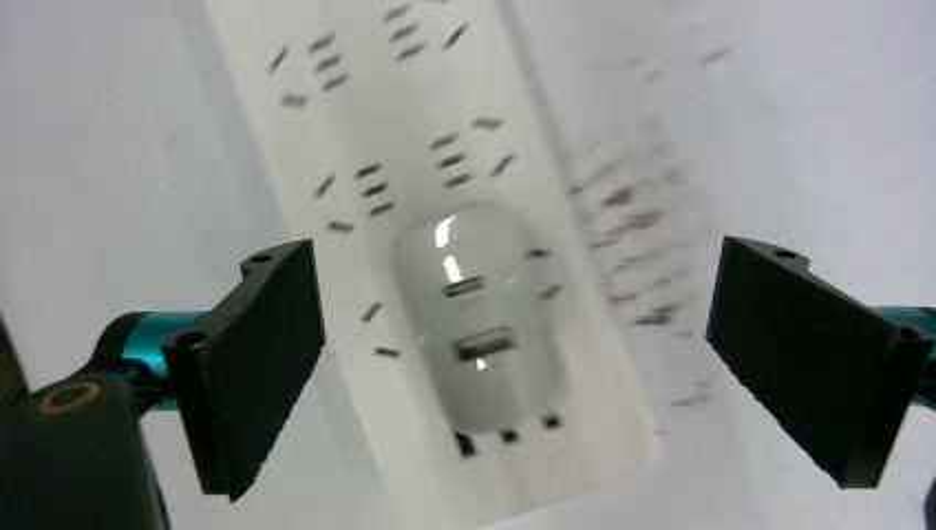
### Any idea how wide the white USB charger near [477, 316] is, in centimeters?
About 4.0 cm.

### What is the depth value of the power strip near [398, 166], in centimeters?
About 14.8 cm.

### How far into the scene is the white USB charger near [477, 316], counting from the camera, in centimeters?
About 14.8 cm.

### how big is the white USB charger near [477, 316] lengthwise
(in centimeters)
About 6.7 cm.

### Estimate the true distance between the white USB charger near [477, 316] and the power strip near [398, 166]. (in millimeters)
About 52 mm.

